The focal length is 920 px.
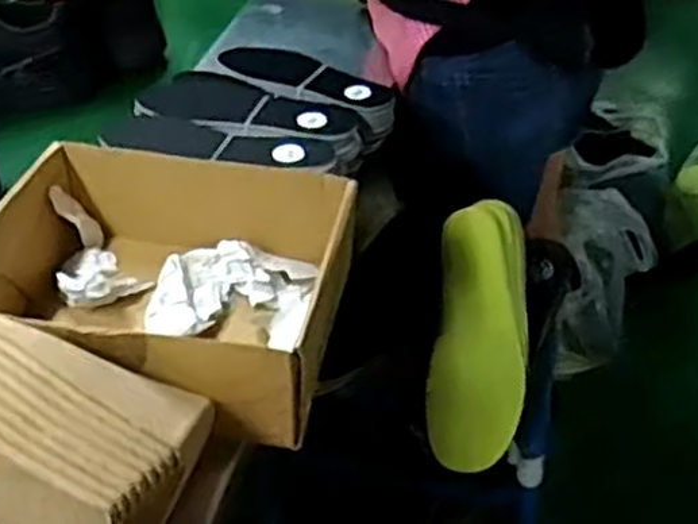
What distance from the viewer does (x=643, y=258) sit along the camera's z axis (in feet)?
5.869

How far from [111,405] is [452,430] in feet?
1.459

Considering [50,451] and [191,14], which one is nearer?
[50,451]

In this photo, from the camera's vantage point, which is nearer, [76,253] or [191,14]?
[76,253]

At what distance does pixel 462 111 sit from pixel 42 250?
502 mm

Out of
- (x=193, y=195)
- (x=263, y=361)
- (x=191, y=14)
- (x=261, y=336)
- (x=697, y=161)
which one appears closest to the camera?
(x=263, y=361)

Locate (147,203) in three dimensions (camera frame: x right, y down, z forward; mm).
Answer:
(-179, -52, 825)

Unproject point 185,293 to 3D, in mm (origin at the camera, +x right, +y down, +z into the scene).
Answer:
(-134, 26, 759)

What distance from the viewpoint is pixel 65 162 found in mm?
801

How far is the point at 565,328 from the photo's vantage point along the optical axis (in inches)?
64.11

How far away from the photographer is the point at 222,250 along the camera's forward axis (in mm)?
813

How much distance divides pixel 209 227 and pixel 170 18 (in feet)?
6.406

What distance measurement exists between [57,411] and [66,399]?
1.2 cm

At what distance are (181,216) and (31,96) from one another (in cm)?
33.8

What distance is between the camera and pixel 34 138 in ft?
3.455

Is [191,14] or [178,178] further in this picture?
[191,14]

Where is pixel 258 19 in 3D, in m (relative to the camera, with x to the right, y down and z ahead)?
(-0.120, -0.323, 1.232)

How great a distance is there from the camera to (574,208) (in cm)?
171.1

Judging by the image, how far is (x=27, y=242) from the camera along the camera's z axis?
75.2cm

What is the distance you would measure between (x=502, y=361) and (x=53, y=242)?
1.540ft

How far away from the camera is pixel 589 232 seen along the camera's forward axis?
5.648ft

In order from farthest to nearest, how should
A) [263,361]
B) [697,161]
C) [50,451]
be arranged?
[697,161] > [263,361] > [50,451]

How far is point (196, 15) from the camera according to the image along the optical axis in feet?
8.529
